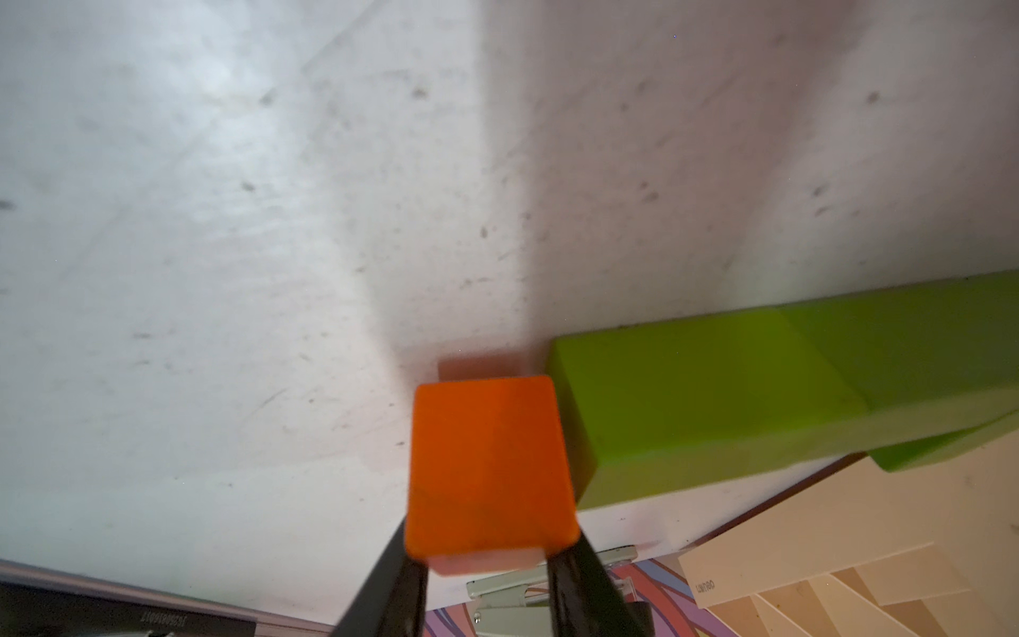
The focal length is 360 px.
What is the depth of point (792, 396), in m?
0.075
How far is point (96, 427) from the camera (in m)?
0.083
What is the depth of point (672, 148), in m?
0.058
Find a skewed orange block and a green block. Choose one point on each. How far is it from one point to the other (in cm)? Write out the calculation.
Skewed orange block: pixel (490, 502), depth ≈ 6.8 cm
Green block: pixel (695, 401), depth ≈ 7.5 cm
Difference across the image ≈ 4.6 cm
Depth difference = 7.5 − 6.8 = 0.7 cm
Distance = √(difference across the image² + depth difference²) = √(4.6² + 0.7²) = 4.7 cm
